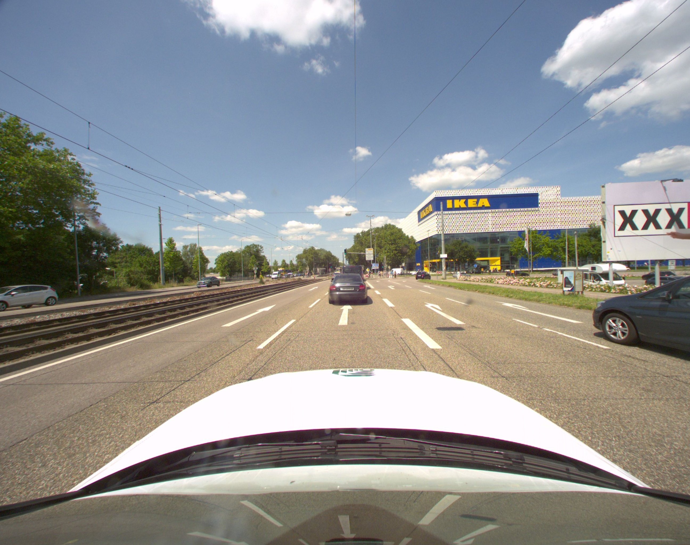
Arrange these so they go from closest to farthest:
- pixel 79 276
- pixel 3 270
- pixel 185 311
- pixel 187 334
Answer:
pixel 187 334
pixel 185 311
pixel 3 270
pixel 79 276

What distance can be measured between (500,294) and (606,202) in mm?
7544

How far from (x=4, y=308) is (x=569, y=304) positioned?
28.7 meters

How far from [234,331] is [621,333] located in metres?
8.69

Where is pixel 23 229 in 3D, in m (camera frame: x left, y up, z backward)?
(27.86, 3.48, -22.03)

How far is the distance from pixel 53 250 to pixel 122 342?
90.0 ft

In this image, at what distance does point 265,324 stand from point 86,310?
11.0m

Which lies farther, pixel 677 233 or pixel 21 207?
pixel 21 207

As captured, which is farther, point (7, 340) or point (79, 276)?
point (79, 276)

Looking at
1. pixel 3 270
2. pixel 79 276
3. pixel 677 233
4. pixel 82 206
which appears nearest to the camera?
pixel 677 233

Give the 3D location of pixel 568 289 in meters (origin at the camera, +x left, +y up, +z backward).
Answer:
(-9.58, -0.80, -11.32)

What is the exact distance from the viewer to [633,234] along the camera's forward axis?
14107 millimetres

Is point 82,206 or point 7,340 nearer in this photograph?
point 7,340

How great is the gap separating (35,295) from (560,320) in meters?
27.0

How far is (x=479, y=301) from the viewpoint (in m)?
12.2

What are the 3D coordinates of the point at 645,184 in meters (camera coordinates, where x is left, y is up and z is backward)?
(-16.09, 4.62, -14.04)

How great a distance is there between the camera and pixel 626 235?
1413cm

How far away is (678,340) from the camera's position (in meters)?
4.23

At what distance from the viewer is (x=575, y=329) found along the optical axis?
642 cm

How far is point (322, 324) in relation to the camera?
749 cm

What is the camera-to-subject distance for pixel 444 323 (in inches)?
287

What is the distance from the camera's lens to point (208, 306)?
12.4m

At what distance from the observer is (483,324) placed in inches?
281
